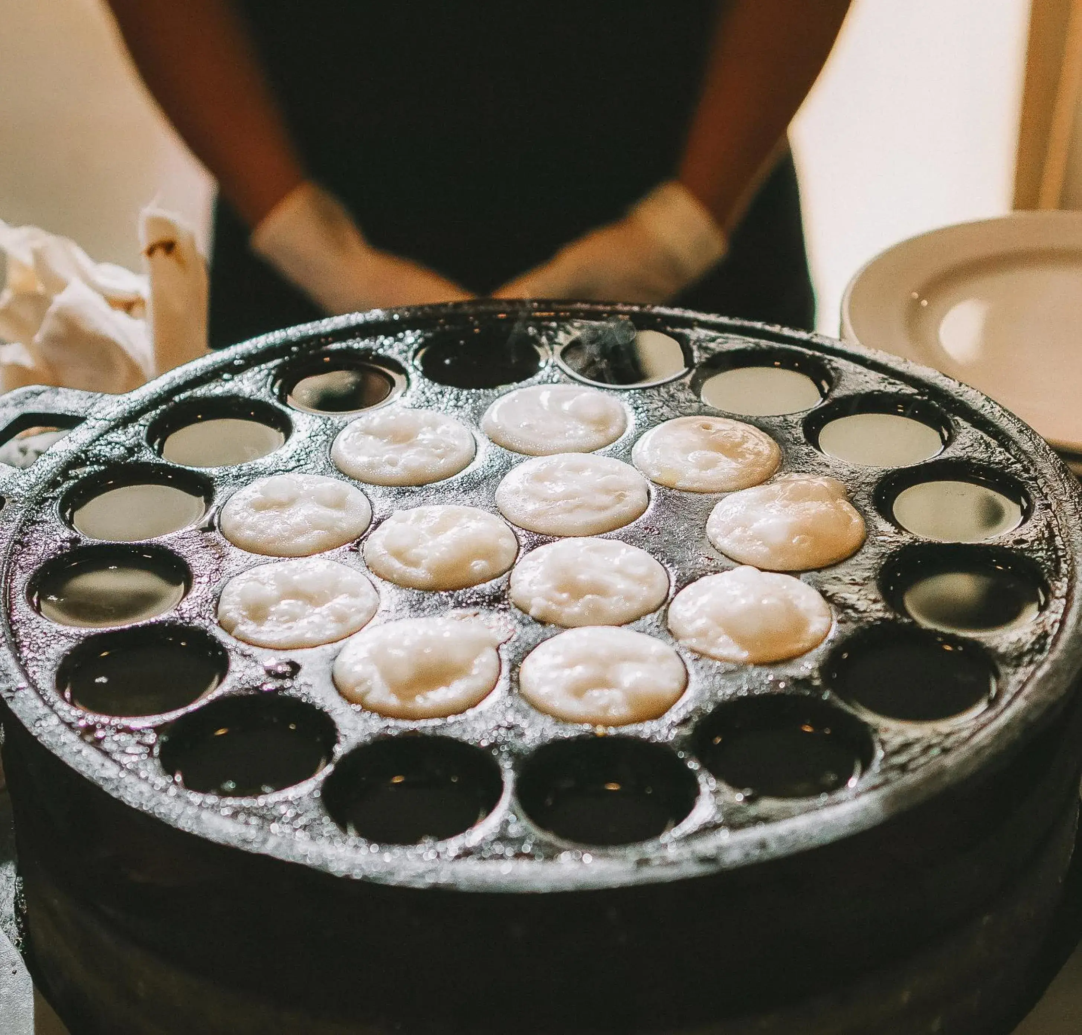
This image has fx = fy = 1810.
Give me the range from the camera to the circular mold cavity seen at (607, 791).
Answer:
Looks like 506 millimeters.
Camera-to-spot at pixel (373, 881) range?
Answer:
Looks like 436 millimeters.
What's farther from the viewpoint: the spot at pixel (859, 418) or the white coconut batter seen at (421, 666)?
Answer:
Looks like the spot at pixel (859, 418).
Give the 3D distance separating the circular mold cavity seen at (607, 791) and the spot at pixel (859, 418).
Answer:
Straight line: 213 millimeters.
